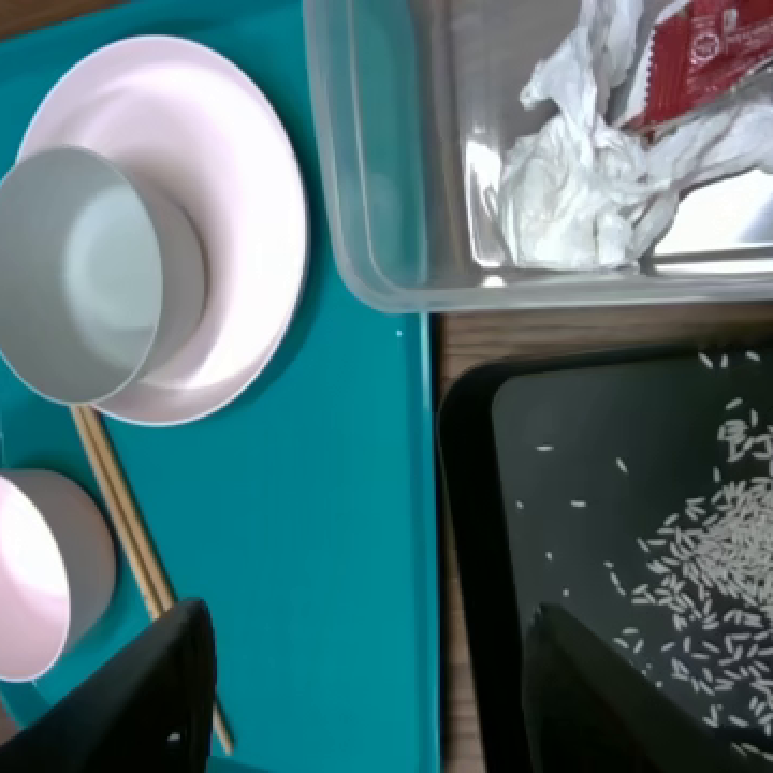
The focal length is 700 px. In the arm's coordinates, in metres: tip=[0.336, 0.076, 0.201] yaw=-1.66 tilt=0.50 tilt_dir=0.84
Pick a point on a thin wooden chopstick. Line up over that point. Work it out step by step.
Thin wooden chopstick: at (144, 561)
Where the gripper would land: (572, 406)
Error right in the picture ≈ -0.225 m
Error up in the picture ≈ -0.104 m
Picture right, in the arm's axes = (cos(yaw), sin(yaw)) = (cos(-1.66), sin(-1.66)) = (-0.089, -0.996)
Picture up, in the arm's axes = (-sin(yaw), cos(yaw)) = (0.996, -0.089)
Move = error right × picture right + error up × picture up = -0.225 × (-0.089, -0.996) + (-0.104) × (0.996, -0.089) = (-0.084, 0.233) m
Target = tip + move = (0.336, 0.076) + (-0.084, 0.233) = (0.252, 0.309) m
Length of the move = √((-0.084)² + 0.233²) = 0.248 m
Lined up already (within 0.02 m)? 0.248 ≥ 0.02, so no
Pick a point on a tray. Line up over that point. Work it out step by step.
Tray: at (282, 490)
Where the gripper would land: (572, 406)
Error right in the picture ≈ -0.138 m
Error up in the picture ≈ -0.053 m
Picture right, in the arm's axes = (cos(yaw), sin(yaw)) = (cos(-1.66), sin(-1.66)) = (-0.089, -0.996)
Picture up, in the arm's axes = (-sin(yaw), cos(yaw)) = (0.996, -0.089)
Move = error right × picture right + error up × picture up = -0.138 × (-0.089, -0.996) + (-0.053) × (0.996, -0.089) = (-0.041, 0.142) m
Target = tip + move = (0.336, 0.076) + (-0.041, 0.142) = (0.295, 0.218) m
Length of the move = √((-0.041)² + 0.142²) = 0.148 m
Lined up already (within 0.02 m)? 0.148 ≥ 0.02, so no
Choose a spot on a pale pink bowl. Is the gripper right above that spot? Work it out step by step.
Pale pink bowl: at (20, 567)
Where the gripper would land: (572, 406)
Error right in the picture ≈ -0.320 m
Error up in the picture ≈ -0.124 m
Picture right, in the arm's axes = (cos(yaw), sin(yaw)) = (cos(-1.66), sin(-1.66)) = (-0.089, -0.996)
Picture up, in the arm's axes = (-sin(yaw), cos(yaw)) = (0.996, -0.089)
Move = error right × picture right + error up × picture up = -0.320 × (-0.089, -0.996) + (-0.124) × (0.996, -0.089) = (-0.095, 0.330) m
Target = tip + move = (0.336, 0.076) + (-0.095, 0.330) = (0.241, 0.406) m
Length of the move = √((-0.095)² + 0.330²) = 0.343 m
Lined up (within 0.02 m)? 0.343 ≥ 0.02, so no
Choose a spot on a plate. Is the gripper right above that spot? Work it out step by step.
Plate: at (153, 104)
Where the gripper would land: (572, 406)
Error right in the picture ≈ -0.207 m
Error up in the picture ≈ 0.138 m
Picture right, in the arm's axes = (cos(yaw), sin(yaw)) = (cos(-1.66), sin(-1.66)) = (-0.089, -0.996)
Picture up, in the arm's axes = (-sin(yaw), cos(yaw)) = (0.996, -0.089)
Move = error right × picture right + error up × picture up = -0.207 × (-0.089, -0.996) + 0.138 × (0.996, -0.089) = (0.156, 0.194) m
Target = tip + move = (0.336, 0.076) + (0.156, 0.194) = (0.492, 0.270) m
Length of the move = √(0.156² + 0.194²) = 0.249 m
Lined up (within 0.02 m)? 0.249 ≥ 0.02, so no
